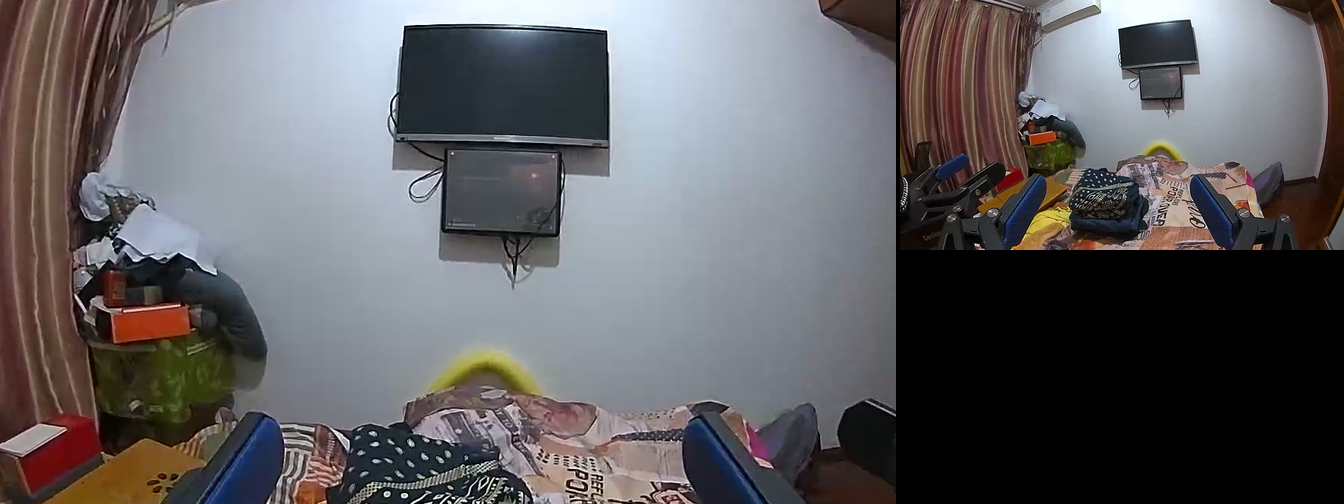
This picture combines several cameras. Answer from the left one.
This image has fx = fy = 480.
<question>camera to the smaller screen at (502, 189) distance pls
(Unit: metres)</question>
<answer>About 1.55 m</answer>
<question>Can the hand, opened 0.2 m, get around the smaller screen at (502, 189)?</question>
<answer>Nope</answer>
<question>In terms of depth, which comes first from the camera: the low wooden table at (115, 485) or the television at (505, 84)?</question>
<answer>The low wooden table</answer>
